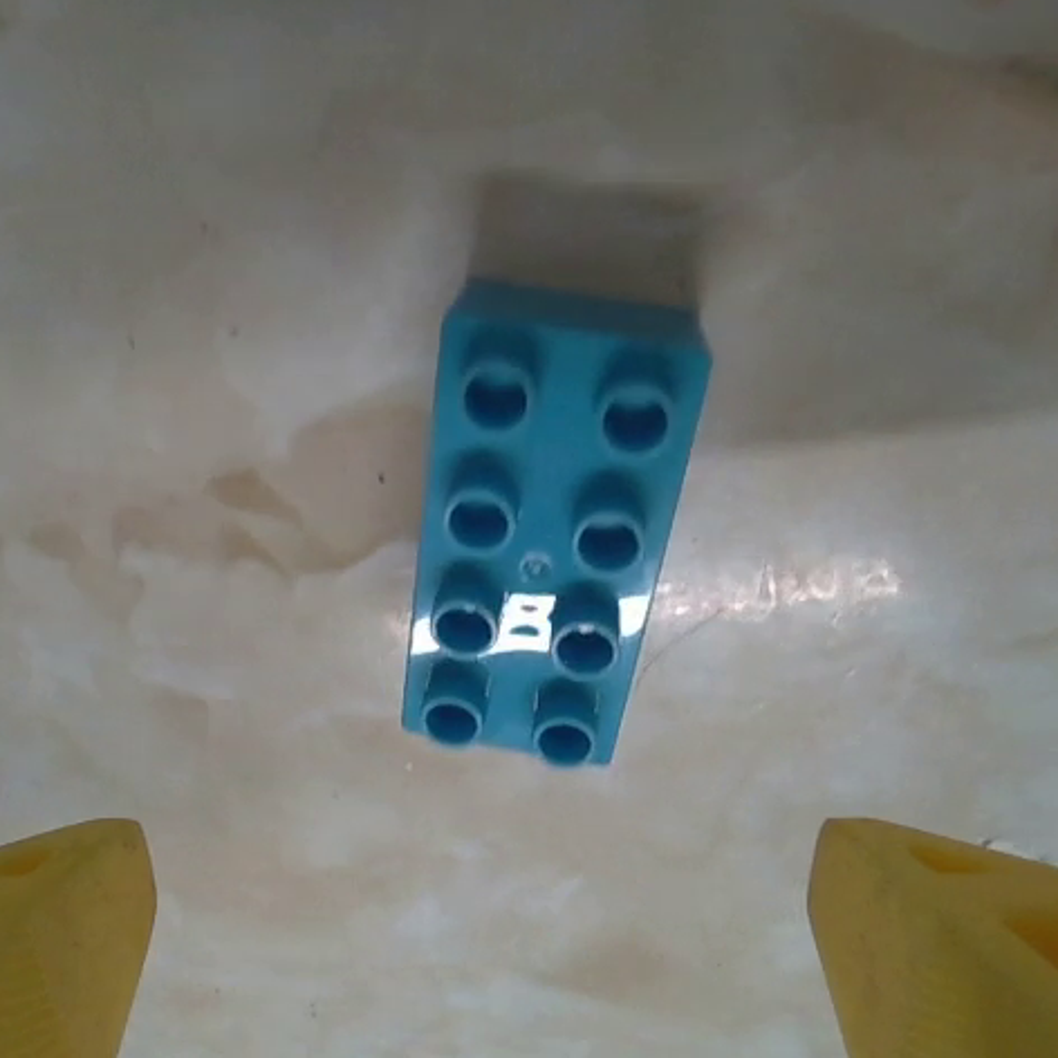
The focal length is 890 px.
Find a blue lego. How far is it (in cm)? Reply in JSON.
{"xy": [568, 395], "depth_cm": 10.4}
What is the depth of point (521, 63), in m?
0.10
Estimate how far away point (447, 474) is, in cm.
11.1
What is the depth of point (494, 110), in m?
0.11
